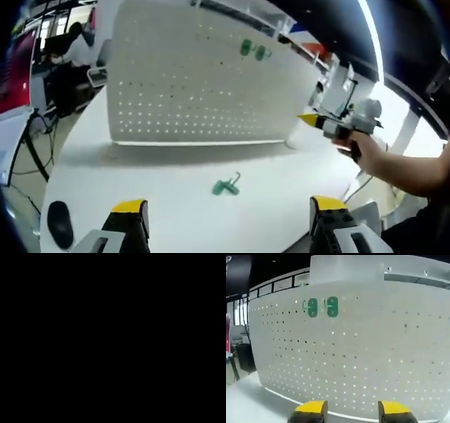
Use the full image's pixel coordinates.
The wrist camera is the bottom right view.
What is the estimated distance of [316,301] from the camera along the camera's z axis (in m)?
0.276

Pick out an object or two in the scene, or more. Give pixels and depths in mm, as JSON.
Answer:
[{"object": "green hooks", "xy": [312, 307], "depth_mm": 283}, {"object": "pegboard", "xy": [390, 346], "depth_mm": 240}]

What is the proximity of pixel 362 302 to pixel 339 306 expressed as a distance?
0.049 metres

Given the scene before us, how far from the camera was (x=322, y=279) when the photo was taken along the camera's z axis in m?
2.664

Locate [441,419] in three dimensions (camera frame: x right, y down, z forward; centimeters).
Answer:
(31.7, 25.2, 21.8)

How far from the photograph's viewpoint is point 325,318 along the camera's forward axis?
10.88 inches

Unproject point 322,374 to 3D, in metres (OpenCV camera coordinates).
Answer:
(-0.041, 0.093, 0.313)

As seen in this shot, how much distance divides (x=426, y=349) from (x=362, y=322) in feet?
0.500

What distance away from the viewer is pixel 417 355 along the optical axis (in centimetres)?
22.3

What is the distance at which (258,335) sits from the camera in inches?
15.08

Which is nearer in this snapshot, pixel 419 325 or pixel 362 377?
pixel 419 325

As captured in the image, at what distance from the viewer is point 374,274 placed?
2418 millimetres

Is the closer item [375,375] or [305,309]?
[375,375]

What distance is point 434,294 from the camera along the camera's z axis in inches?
7.31

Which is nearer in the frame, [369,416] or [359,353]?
[359,353]

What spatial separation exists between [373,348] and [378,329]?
0.042 m

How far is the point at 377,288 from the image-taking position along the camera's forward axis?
0.739 feet

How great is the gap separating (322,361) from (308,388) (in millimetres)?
111
